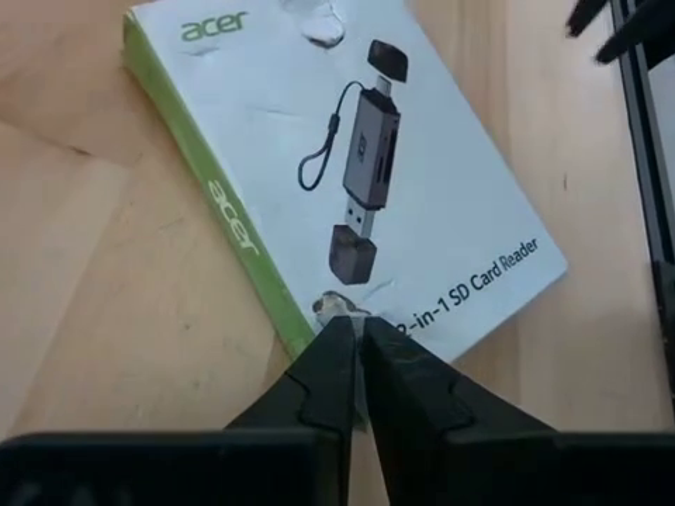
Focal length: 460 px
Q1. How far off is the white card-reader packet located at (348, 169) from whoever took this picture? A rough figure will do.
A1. 116 millimeters.

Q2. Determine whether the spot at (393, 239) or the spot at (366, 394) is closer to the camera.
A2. The spot at (366, 394).

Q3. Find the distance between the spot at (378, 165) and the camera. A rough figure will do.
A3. 121 millimeters.

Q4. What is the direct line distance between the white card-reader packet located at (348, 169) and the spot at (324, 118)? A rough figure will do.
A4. 15 millimeters.

